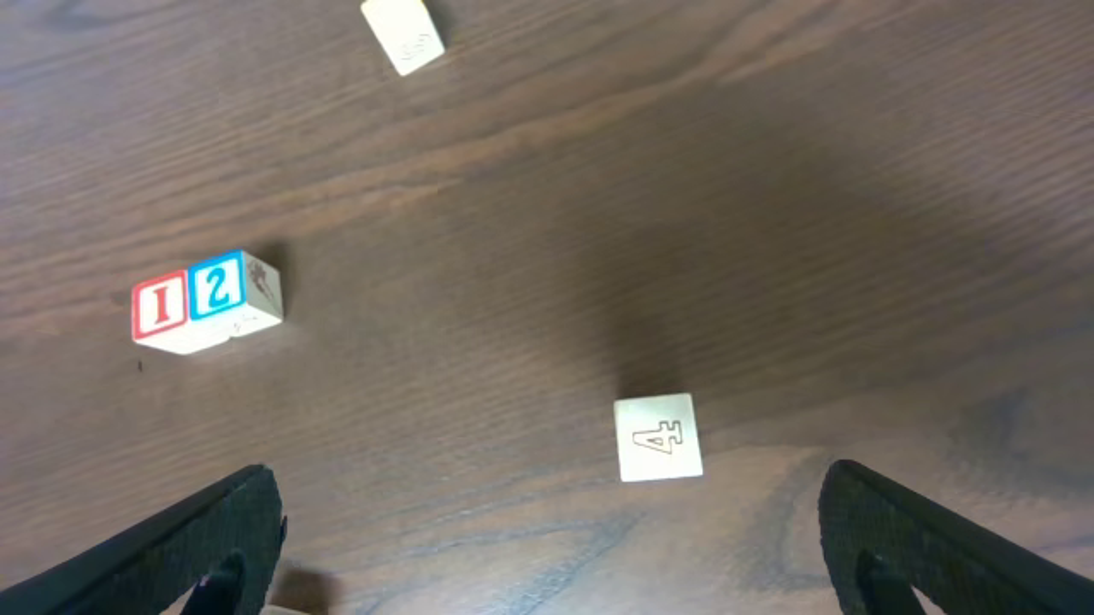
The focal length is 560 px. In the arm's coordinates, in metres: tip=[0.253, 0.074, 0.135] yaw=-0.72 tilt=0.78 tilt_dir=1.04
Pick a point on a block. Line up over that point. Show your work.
Block: pixel (655, 419)
Spot straight below the gripper: (609, 501)
Error right in the picture ≈ 0.021 m
Error up in the picture ≈ 0.029 m
Picture right, in the arm's axes = (cos(yaw), sin(yaw)) = (cos(-0.72), sin(-0.72)) = (0.752, -0.659)
Picture up, in the arm's axes = (-sin(yaw), cos(yaw)) = (0.659, 0.752)
Move = error right × picture right + error up × picture up = 0.021 × (0.752, -0.659) + 0.029 × (0.659, 0.752) = (0.035, 0.008) m
Target = tip + move = (0.253, 0.074) + (0.035, 0.008) = (0.288, 0.082) m
Length of the move = √(0.035² + 0.008²) = 0.036 m
Lined up to begin with (within 0.02 m)? 0.036 ≥ 0.02, so no
